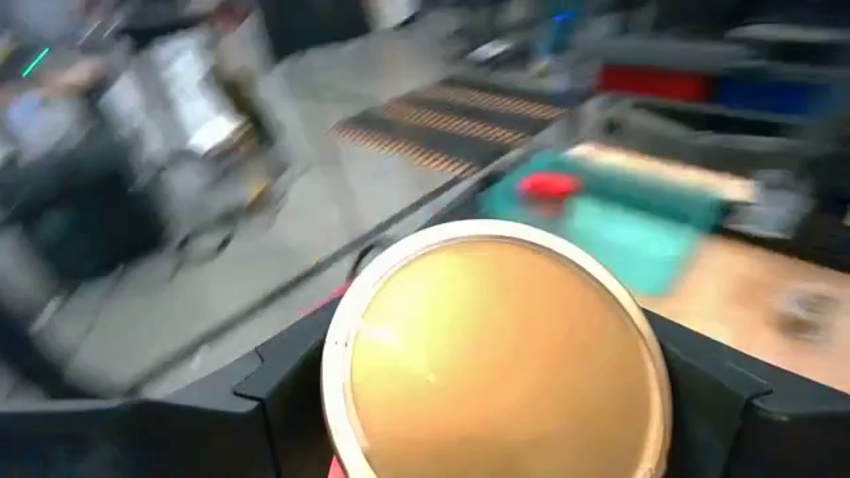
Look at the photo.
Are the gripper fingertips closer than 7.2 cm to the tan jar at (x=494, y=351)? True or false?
true
